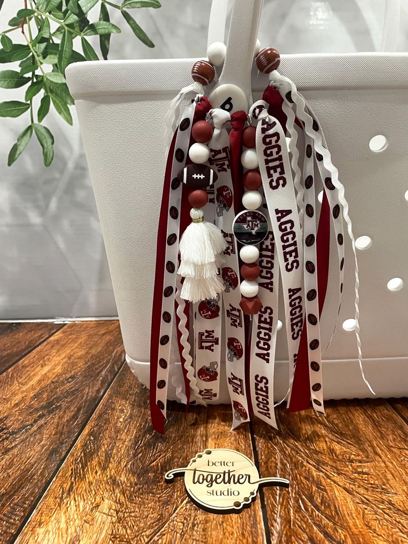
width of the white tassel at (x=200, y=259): 3.5 cm
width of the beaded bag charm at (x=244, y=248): 16.4 cm
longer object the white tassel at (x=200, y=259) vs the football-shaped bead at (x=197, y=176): The white tassel
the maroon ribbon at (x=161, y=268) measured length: 28.8 cm
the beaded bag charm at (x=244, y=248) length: 31.9 cm
